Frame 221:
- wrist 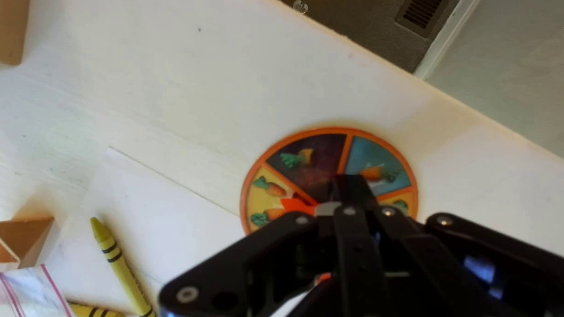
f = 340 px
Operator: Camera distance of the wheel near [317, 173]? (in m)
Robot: about 0.172 m
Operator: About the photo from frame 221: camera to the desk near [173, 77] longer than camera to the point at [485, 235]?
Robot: yes
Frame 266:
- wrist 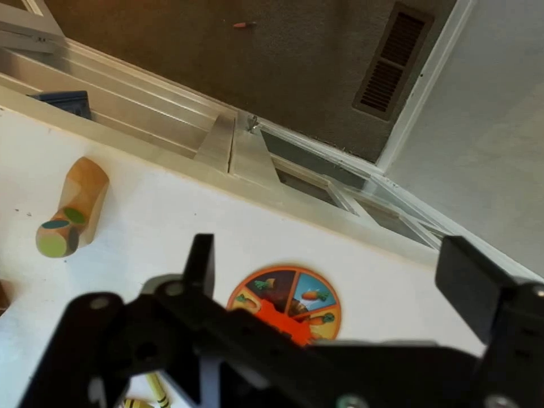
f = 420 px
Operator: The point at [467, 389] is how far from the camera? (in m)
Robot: about 0.080 m
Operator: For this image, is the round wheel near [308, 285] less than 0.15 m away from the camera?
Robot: no
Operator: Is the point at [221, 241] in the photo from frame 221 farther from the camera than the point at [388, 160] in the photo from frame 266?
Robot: no
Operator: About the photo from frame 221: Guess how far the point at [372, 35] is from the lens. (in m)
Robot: about 1.136 m
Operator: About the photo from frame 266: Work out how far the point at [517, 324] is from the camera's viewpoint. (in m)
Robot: about 0.097 m
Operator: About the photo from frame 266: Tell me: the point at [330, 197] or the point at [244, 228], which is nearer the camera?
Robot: the point at [244, 228]
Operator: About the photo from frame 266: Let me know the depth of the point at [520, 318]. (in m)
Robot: about 0.100 m
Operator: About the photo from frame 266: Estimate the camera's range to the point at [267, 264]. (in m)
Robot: about 0.330 m
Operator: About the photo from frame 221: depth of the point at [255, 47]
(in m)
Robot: about 0.150 m
